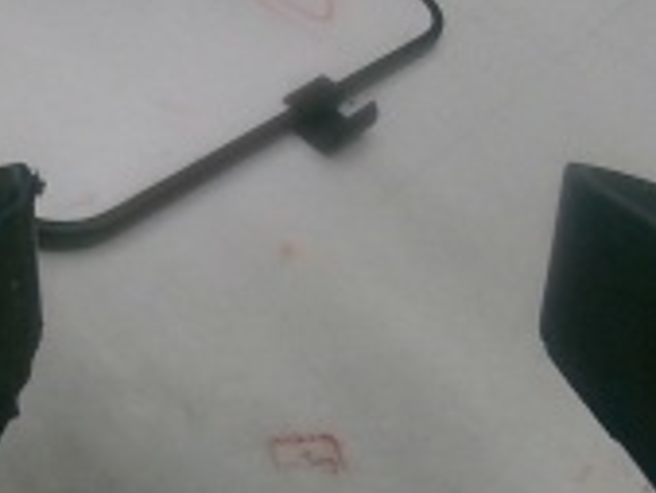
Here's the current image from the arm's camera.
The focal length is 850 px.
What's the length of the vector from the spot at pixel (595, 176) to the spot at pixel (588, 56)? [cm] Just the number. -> 19.6
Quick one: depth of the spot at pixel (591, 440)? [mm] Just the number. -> 180
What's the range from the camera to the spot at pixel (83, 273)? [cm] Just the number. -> 16.2
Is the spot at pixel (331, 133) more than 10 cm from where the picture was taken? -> Yes
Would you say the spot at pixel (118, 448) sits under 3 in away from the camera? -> No
